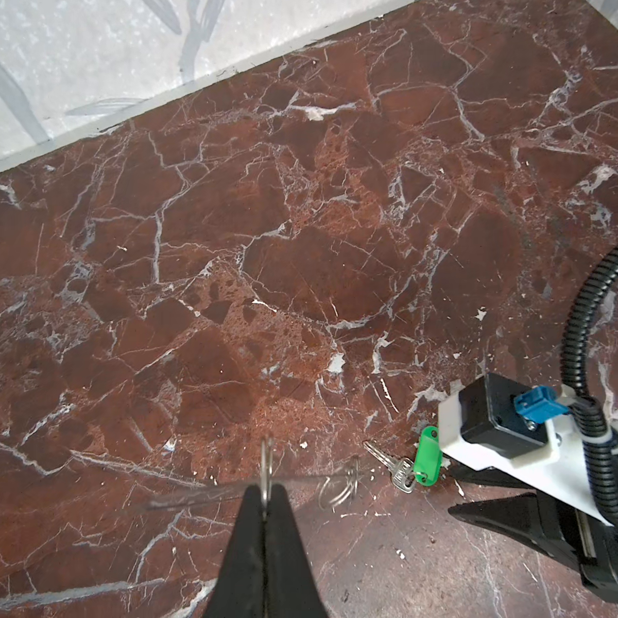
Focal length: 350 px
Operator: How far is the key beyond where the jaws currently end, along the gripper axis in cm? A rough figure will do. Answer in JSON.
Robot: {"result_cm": 16}
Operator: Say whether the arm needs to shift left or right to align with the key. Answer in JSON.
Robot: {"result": "right"}
